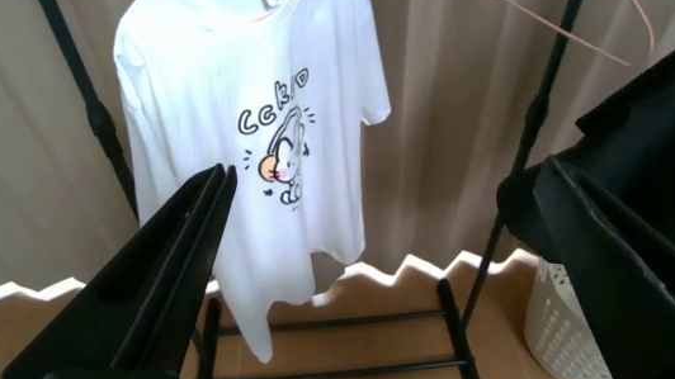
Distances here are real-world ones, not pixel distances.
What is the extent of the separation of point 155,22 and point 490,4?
2.126 feet

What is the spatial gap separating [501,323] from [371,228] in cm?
52.4

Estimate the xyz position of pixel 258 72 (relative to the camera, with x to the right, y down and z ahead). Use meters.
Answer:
(-0.111, -0.166, 0.596)

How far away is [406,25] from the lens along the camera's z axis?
31.65 inches

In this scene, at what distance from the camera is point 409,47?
83.5 centimetres

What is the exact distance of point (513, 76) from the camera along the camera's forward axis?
0.929 meters

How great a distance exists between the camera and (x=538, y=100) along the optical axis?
68.4cm

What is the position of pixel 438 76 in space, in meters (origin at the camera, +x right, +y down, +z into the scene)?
(0.234, -0.261, 0.948)

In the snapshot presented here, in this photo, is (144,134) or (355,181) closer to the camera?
(144,134)

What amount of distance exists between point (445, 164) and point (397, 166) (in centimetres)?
15.7

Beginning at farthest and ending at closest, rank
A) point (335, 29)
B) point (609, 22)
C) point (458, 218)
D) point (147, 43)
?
point (458, 218)
point (609, 22)
point (335, 29)
point (147, 43)

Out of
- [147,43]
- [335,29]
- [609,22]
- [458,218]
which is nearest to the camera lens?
[147,43]

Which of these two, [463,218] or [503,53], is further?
[463,218]

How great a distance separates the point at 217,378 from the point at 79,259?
0.591 m

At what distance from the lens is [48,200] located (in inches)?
45.57

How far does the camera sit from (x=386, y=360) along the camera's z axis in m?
1.223

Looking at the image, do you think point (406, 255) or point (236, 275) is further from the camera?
point (406, 255)

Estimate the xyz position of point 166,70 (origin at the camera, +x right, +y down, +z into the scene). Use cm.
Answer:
(-19.0, -13.4, 47.4)

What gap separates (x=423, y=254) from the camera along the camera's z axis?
1.427 metres

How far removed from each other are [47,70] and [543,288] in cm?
125.0

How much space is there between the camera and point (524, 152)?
749 mm

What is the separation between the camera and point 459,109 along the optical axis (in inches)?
39.11

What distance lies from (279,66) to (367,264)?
0.939 m
